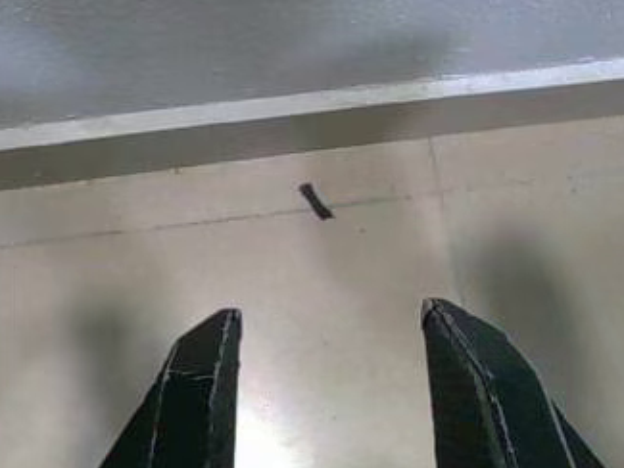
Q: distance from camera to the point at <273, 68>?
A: 57.0 centimetres.
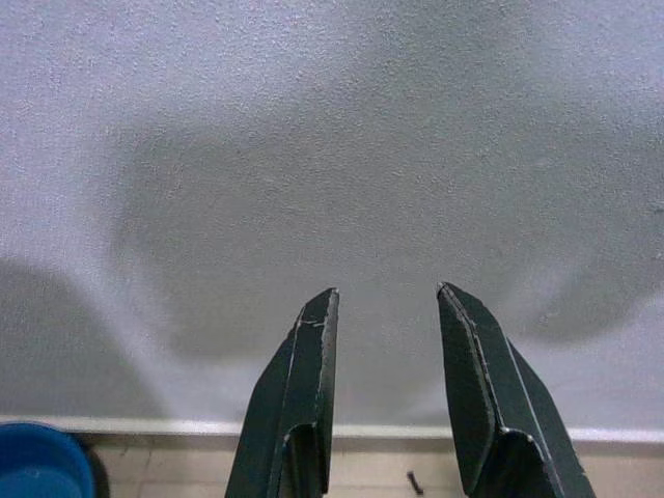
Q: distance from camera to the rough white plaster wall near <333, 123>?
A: 24.6 centimetres.
